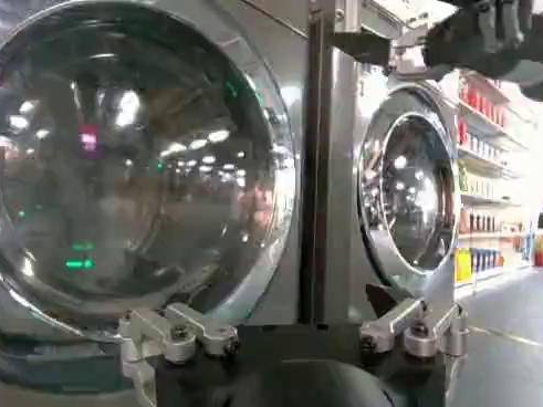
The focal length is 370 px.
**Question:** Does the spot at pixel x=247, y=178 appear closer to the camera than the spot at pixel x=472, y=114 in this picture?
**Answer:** Yep.

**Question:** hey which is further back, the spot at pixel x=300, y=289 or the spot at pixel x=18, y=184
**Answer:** The spot at pixel x=300, y=289.

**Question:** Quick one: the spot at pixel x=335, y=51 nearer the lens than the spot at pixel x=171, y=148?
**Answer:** Nope.

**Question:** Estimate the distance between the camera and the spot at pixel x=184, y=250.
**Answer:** Approx. 58.0 centimeters.

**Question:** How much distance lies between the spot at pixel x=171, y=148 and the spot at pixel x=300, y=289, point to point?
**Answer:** Approx. 37.7 centimeters.

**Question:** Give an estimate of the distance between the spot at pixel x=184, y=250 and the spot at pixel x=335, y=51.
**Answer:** Approx. 52.7 centimeters.

